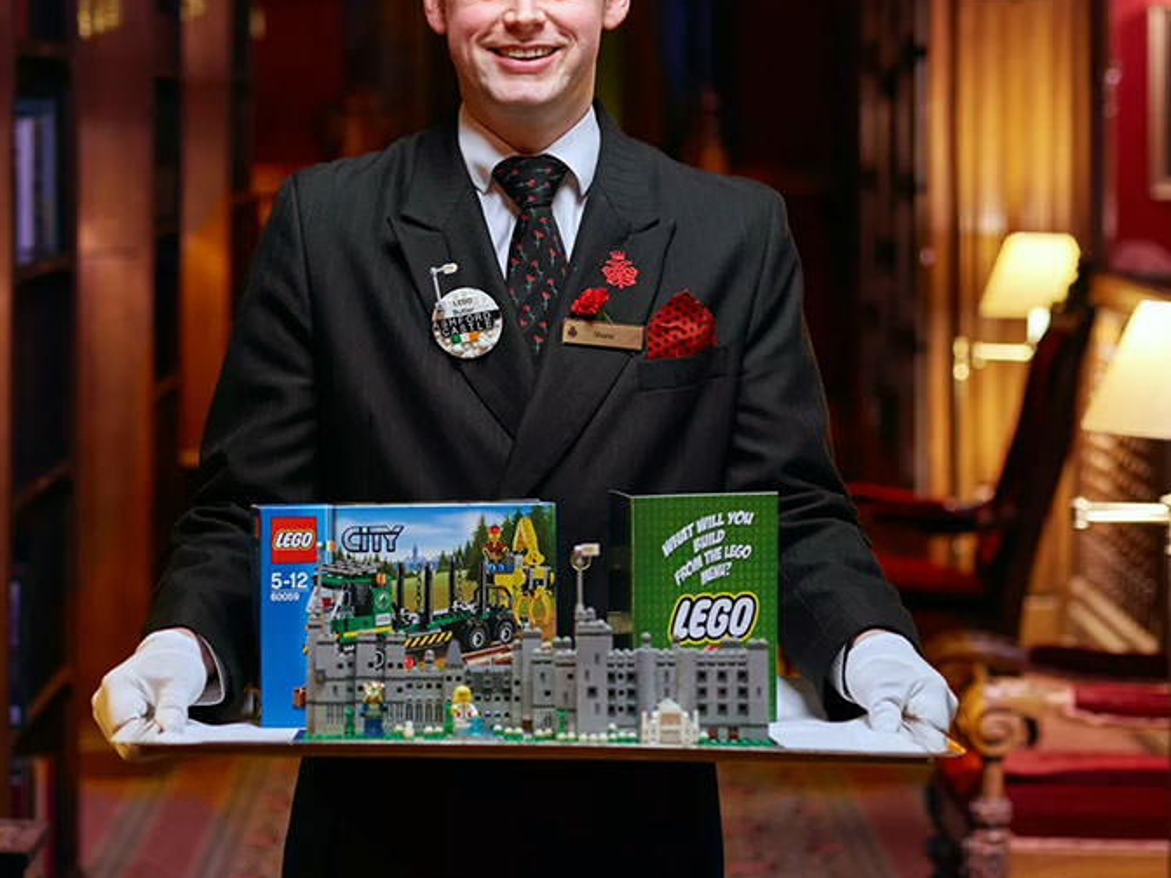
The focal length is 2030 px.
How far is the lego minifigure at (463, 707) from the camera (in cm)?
159.0
